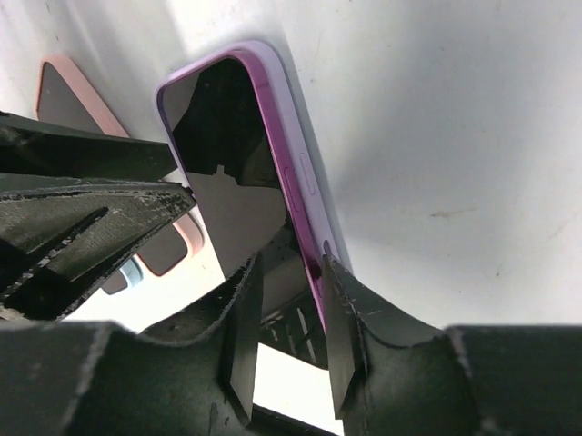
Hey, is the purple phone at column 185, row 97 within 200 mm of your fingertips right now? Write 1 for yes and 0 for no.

1

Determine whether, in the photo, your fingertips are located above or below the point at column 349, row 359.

above

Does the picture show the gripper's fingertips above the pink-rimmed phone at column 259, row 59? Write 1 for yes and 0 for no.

0

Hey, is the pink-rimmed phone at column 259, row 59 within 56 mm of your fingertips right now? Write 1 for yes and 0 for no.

0

